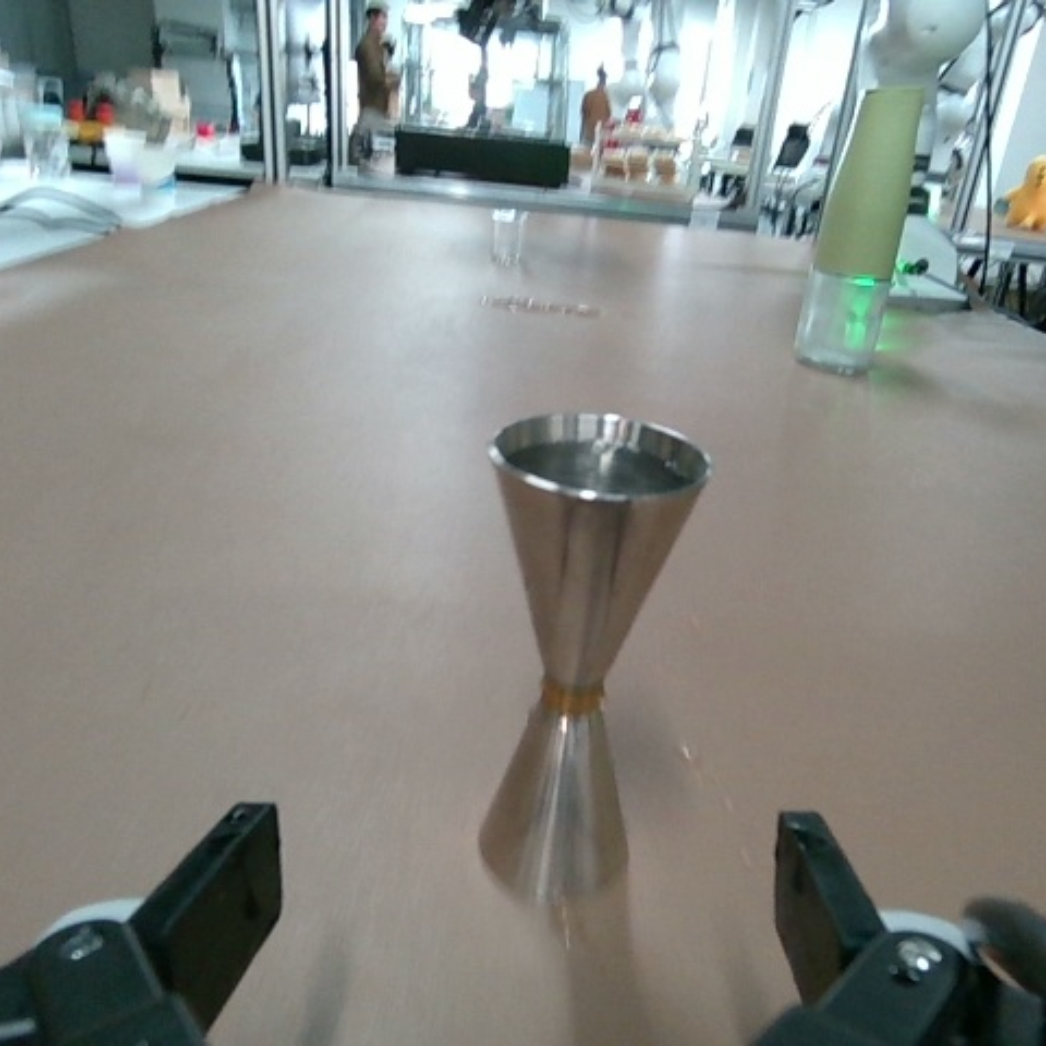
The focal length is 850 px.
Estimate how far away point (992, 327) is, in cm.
107.3
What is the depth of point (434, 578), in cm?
36.2
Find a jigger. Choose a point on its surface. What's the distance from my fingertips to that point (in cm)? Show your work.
Where the fingertips would meet: at (529, 851), depth ~ 16.4 cm
Jigger: at (558, 805), depth ~ 22.7 cm
Ahead = object depth - fingertip depth = 22.7 - 16.4 = 6.3 cm
Right of the fingertips ~ 0.4 cm
Down from the fingertips ~ 1.1 cm
Distance = sqrt(ahead**2 + right**2 + down**2) = sqrt(6.3**2 + 0.4**2 + 1.1**2) = 6.4 cm
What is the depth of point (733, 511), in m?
0.460
